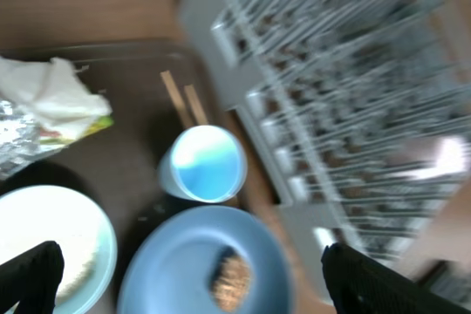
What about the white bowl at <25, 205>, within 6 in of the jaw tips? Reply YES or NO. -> NO
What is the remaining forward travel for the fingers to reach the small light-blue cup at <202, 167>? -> approx. 8.7 in
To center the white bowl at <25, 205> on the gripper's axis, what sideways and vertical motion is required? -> left by 5.9 in, then down by 3.0 in
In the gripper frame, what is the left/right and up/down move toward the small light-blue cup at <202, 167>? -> right by 0.3 in, then down by 3.3 in
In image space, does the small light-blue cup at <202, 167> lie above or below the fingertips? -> above
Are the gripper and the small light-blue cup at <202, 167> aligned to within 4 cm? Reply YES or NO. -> NO
